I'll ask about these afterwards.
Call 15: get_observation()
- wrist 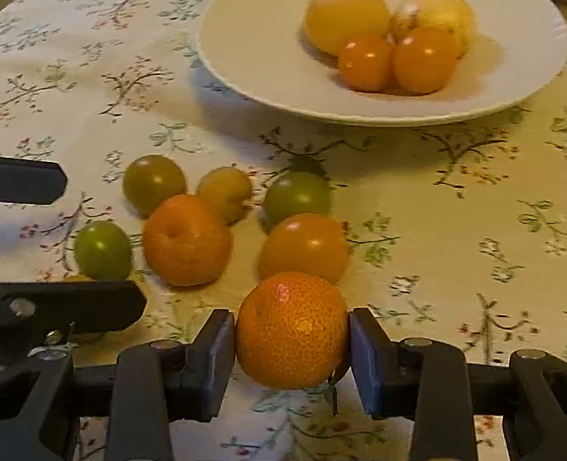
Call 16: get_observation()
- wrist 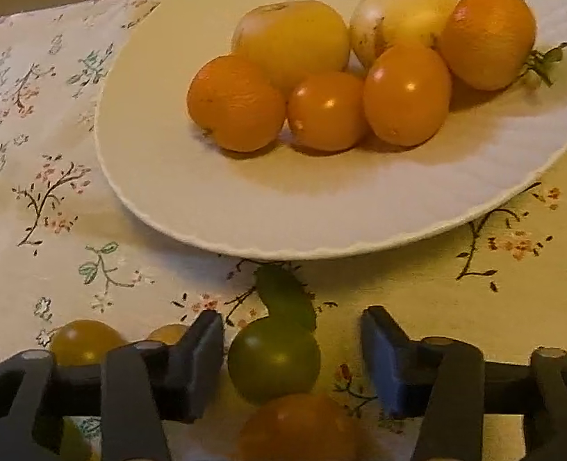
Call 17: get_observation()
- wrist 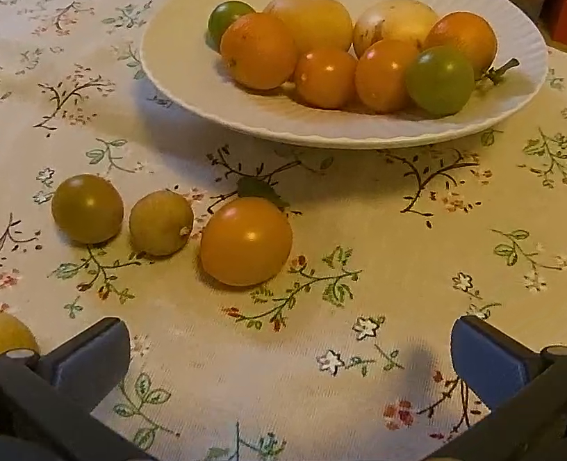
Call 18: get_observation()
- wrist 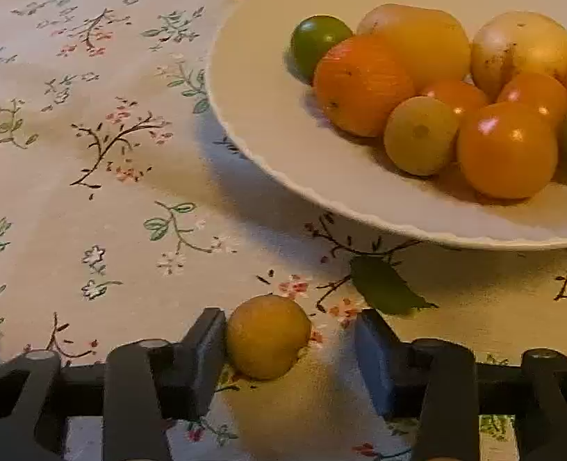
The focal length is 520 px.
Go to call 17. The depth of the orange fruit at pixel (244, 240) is 18.6 centimetres.
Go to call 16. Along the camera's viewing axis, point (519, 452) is 13.1 centimetres out.
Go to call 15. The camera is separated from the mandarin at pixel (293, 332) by 13.1 centimetres.
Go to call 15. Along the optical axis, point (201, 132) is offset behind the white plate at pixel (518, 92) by 6.9 centimetres.
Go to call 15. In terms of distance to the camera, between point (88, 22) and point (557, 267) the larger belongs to point (88, 22).
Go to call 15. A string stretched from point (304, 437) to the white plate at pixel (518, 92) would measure 17.0 centimetres.
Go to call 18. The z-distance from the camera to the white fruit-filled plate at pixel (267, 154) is 16.0 centimetres.
